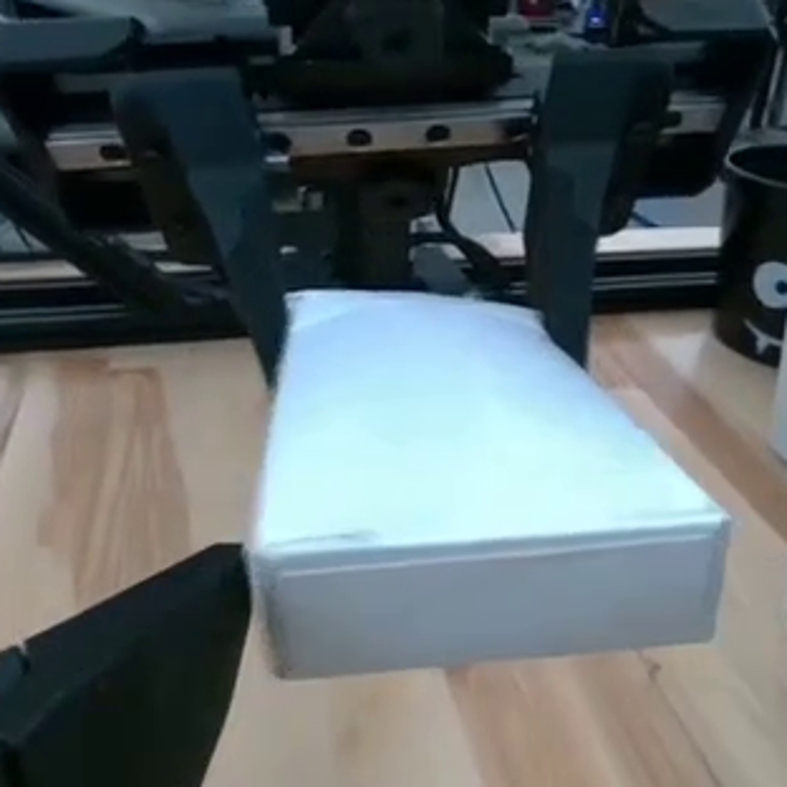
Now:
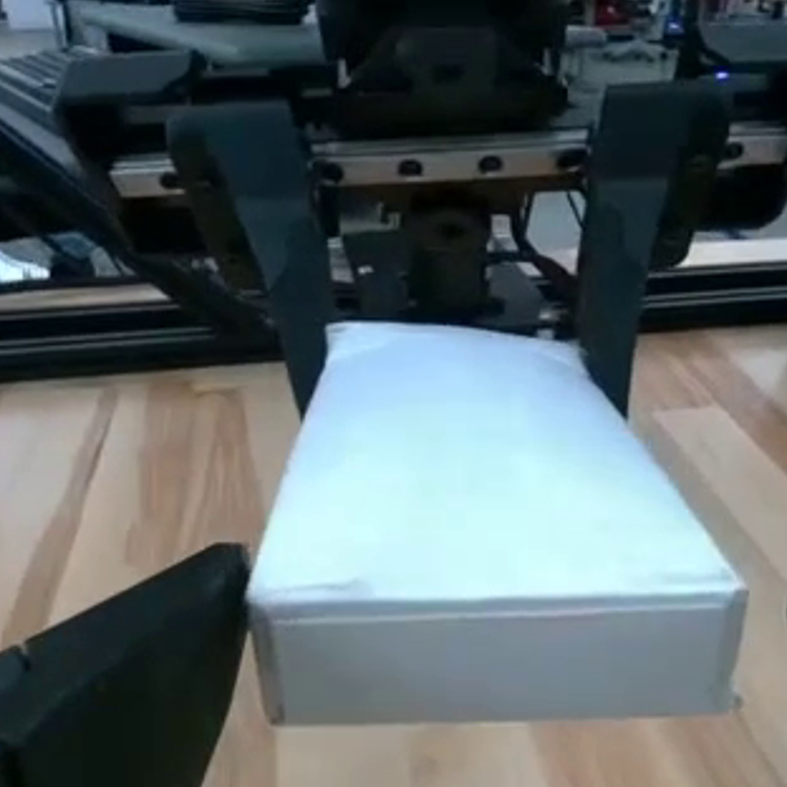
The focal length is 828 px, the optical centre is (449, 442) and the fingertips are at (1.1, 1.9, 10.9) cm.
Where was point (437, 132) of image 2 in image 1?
[383, 101]
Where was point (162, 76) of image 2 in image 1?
[102, 43]
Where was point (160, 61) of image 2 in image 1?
[98, 27]
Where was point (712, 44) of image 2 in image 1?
[652, 14]
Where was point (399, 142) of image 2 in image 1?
[345, 112]
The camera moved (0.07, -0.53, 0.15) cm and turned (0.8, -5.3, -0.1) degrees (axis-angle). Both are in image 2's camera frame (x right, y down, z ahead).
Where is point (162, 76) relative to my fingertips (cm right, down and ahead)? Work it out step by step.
In image 1: (102, 43)
Lens distortion: too large to triangulate
Depth ≈ 18.8 cm
Right of the camera = (x - centre x) * depth / focal length = (162 - 449) * 18.8 / 828 = -6.5 cm
Down from the camera = (y - centre y) * depth / focal length = (76 - 442) * 18.8 / 828 = -8.3 cm
Offset = (right, down, depth) - fingertips = (-6.5, -8.3, 18.8) - (1.1, 1.9, 10.9) = (-7.6, -10.2, 7.9) cm
Between the fingers? no
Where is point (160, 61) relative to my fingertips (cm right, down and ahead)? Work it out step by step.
In image 1: (98, 27)
Lens distortion: too large to triangulate
Depth ≈ 19.1 cm
Right of the camera = (x - centre x) * depth / focal length = (160 - 449) * 19.1 / 828 = -6.7 cm
Down from the camera = (y - centre y) * depth / focal length = (61 - 442) * 19.1 / 828 = -8.8 cm
Offset = (right, down, depth) - fingertips = (-6.7, -8.8, 19.1) - (1.1, 1.9, 10.9) = (-7.8, -10.7, 8.2) cm
Between the fingers? no
